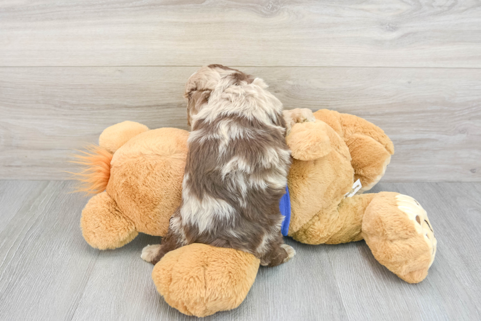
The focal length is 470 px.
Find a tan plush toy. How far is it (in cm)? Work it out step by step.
Pixel: (311, 197)
Edges: (86, 207), (419, 205)
Apparent size = sqrt((419 - 86)^2 + (207 - 205)^2) = 333 px
Real size: about 48.7 cm
Distance from the camera = focal length * real size / apparent size = 470 * 48.7 / 333 = 68.7 cm
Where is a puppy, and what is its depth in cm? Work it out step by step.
Pixel: (232, 167)
Edges: (227, 247), (240, 72)
Apparent size = sqrt((240 - 227)^2 + (247 - 72)^2) = 175 px
Real size: about 23.6 cm
Distance from the camera = focal length * real size / apparent size = 470 * 23.6 / 175 = 63.4 cm
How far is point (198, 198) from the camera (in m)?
0.63
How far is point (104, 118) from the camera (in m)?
0.84
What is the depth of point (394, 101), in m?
0.82
